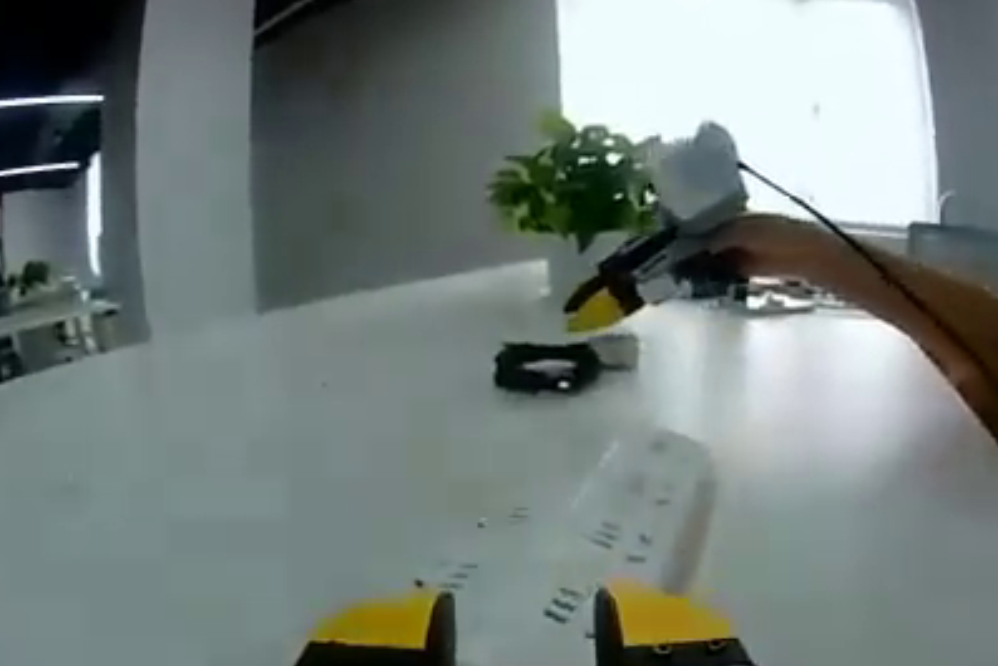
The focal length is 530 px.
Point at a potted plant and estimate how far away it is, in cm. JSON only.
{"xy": [579, 189], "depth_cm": 90.0}
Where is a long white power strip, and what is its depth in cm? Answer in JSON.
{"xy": [524, 579], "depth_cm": 18.2}
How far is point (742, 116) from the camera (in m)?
2.019
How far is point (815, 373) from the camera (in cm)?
47.0
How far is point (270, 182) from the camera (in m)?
3.058
